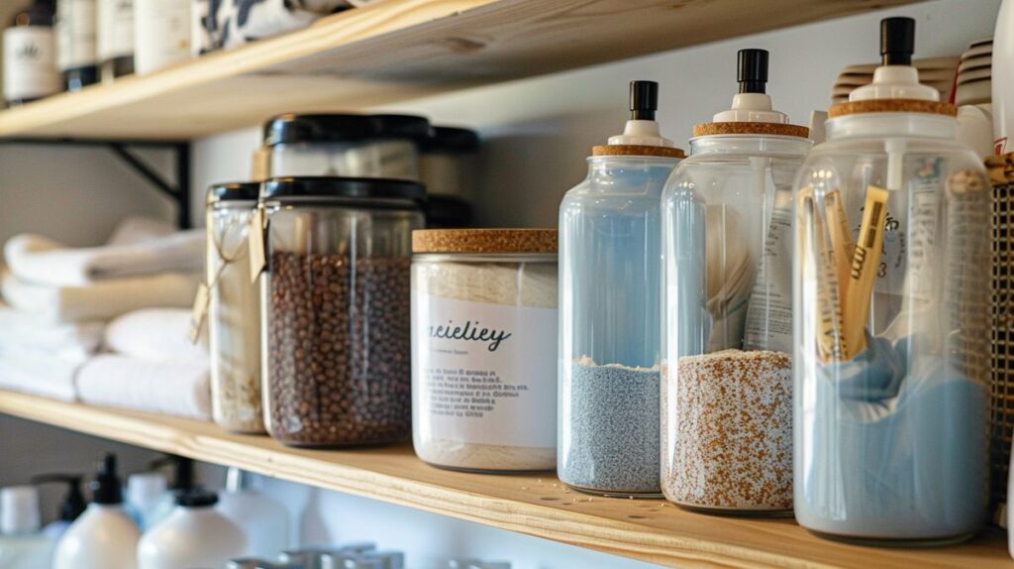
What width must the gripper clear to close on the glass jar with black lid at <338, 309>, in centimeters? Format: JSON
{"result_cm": 9.8}
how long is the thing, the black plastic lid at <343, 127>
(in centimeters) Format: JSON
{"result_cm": 11.7}
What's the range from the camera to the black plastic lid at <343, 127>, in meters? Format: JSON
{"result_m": 1.250}
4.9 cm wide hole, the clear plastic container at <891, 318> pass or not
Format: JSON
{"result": false}
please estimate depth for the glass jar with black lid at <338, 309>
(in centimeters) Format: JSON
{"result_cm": 116.9}
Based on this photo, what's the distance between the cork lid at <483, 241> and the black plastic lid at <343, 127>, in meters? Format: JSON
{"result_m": 0.236}
